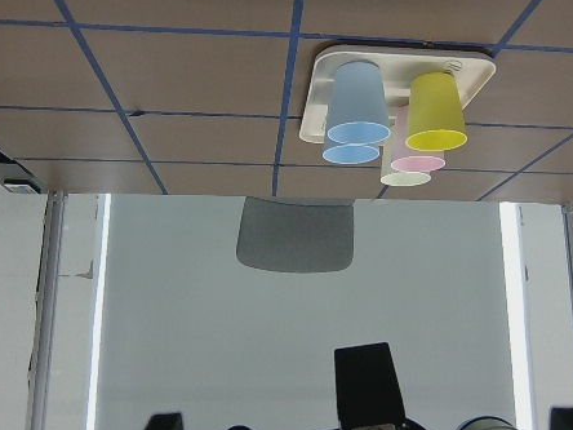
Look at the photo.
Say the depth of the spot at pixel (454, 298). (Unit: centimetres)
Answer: around 233.9 cm
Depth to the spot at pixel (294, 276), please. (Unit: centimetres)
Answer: around 233.8 cm
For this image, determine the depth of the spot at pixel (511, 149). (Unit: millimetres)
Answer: around 1014 mm
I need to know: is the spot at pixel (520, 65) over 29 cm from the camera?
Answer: yes
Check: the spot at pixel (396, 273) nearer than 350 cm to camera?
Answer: yes
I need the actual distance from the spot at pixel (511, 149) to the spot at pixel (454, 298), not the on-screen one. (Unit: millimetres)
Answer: around 1424 mm
